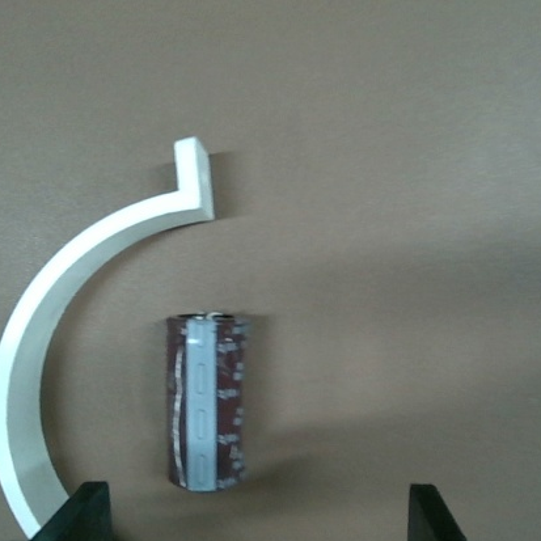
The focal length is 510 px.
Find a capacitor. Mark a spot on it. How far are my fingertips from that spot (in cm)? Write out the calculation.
Where the fingertips would meet: pixel (259, 511), depth ≈ 16.4 cm
Capacitor: pixel (206, 341), depth ≈ 17.4 cm
Ahead = object depth - fingertip depth = 17.4 - 16.4 = 1.0 cm
Right of the fingertips ≈ -1.9 cm
Down from the fingertips ≈ -5.5 cm
Distance = √(ahead² + right² + down²) = √(1.0² + (-1.9)² + (-5.5)²) = 5.9 cm
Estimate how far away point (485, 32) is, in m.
0.193
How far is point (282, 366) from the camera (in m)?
0.205
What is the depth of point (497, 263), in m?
0.201
